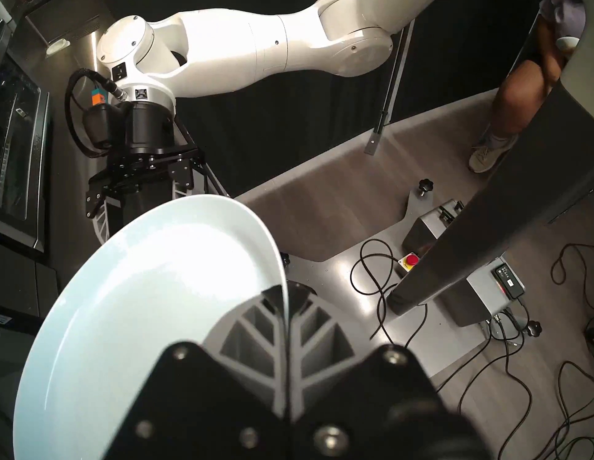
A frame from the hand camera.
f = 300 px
depth check: the spot at pixel (484,142) beyond the spot at pixel (249,346)? Return a boolean.
=> True
what is distance of the spot at pixel (311,136) to the camera
Use a full sentence.
=> The depth of the spot at pixel (311,136) is 50.9 in.
Let me know the depth of the spot at pixel (22,124). Use a full sentence.
=> The distance between the lens and the spot at pixel (22,124) is 16.9 in.
